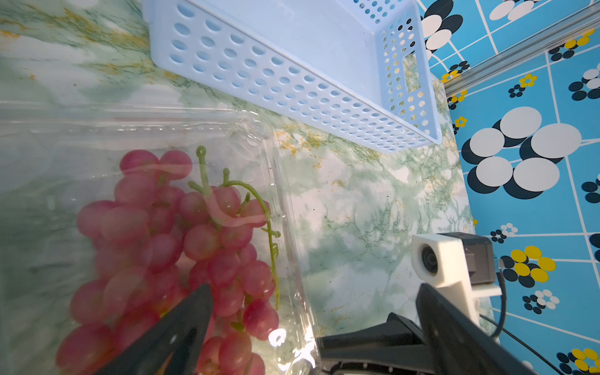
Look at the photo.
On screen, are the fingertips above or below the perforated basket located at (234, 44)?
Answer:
The fingertips appear below the perforated basket located at (234, 44) in the picture.
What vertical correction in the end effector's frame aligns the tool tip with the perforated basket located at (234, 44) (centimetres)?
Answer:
Shift 9.8 centimetres up.
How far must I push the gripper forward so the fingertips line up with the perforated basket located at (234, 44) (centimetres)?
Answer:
Estimated 10.1 centimetres.
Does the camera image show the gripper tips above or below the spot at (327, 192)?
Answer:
The gripper tips appear below the spot at (327, 192) in the camera image.
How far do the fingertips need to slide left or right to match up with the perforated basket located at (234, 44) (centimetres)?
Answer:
Should be 5.1 centimetres to the left.
